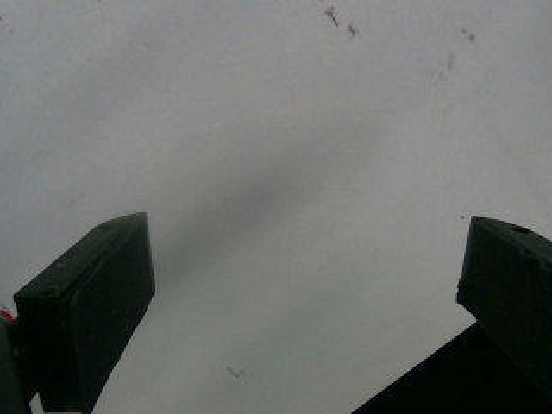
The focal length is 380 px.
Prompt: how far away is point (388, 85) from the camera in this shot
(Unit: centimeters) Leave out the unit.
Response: 16.0

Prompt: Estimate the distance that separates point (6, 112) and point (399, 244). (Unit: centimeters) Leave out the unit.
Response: 17.4

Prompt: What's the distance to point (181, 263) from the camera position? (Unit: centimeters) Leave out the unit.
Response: 16.3

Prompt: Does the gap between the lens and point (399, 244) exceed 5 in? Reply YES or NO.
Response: YES

